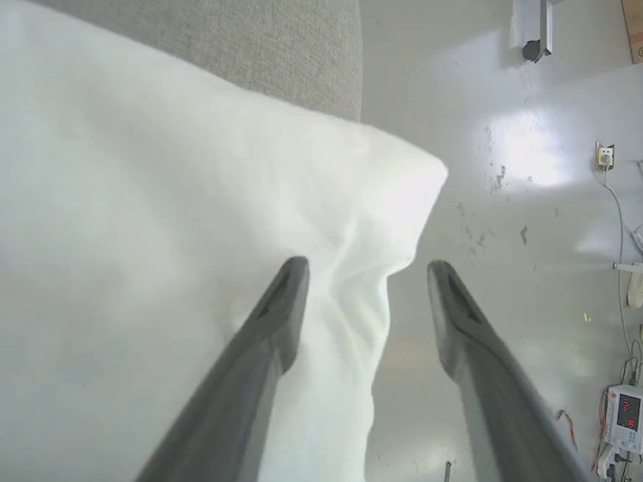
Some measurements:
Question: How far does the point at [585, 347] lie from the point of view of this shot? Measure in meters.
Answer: Estimated at 1.235 m.

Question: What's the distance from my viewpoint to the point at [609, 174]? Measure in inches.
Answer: That's 54.1 in.

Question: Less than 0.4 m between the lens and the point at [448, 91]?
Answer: no

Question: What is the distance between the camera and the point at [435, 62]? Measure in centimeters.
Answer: Maybe 76.8 cm.

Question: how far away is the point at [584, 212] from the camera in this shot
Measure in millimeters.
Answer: Looks like 1225 mm.

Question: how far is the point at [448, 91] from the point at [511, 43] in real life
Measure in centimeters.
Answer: Looks like 36.5 cm.

